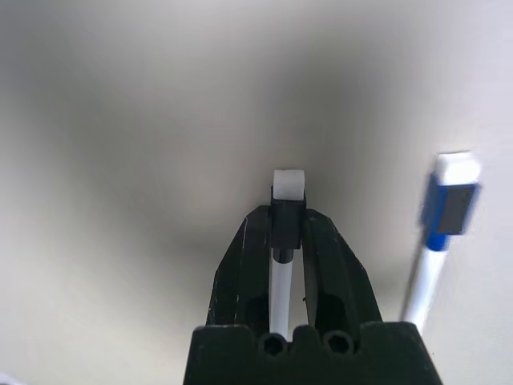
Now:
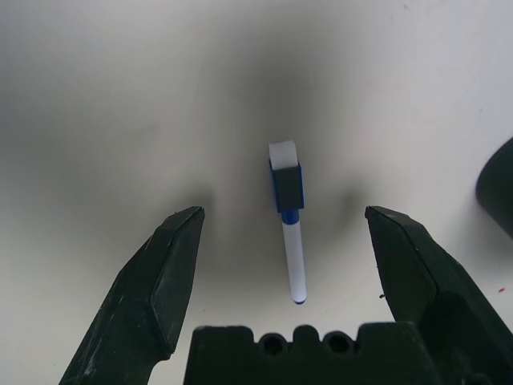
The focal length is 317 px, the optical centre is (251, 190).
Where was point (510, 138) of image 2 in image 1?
out of view
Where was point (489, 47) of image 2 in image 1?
out of view
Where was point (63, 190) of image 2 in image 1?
[226, 192]
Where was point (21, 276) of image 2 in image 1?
[155, 270]
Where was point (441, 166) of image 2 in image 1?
out of view
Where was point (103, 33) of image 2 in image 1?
[326, 38]
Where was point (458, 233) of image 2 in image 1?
out of view
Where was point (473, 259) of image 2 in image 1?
out of view
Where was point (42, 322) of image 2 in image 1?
[157, 316]
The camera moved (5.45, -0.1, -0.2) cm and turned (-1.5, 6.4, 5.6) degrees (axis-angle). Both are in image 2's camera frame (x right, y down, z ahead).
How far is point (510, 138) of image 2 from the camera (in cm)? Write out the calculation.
Same point in image 1: out of view, so can't triangulate
Depth ~ 13.7 cm
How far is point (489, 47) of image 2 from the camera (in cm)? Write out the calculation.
Same point in image 1: out of view, so can't triangulate
Depth ~ 11.3 cm
